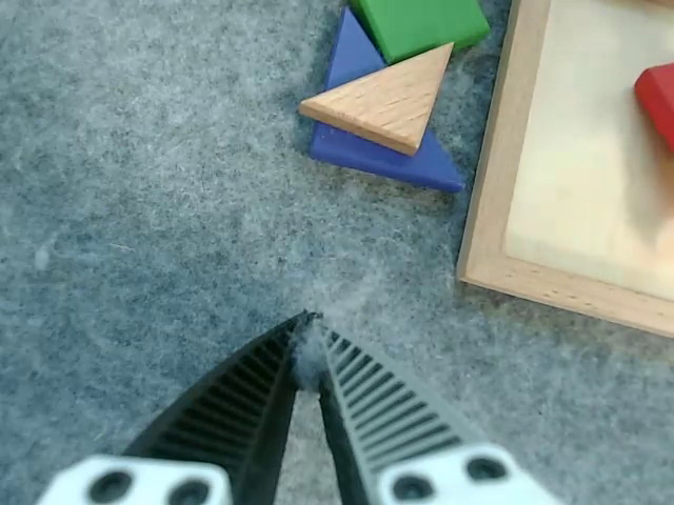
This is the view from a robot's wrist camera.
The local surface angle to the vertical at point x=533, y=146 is 88°.
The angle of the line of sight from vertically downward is 10°.
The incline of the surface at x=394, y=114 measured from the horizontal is 2°.
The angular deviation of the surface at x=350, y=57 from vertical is 85°.
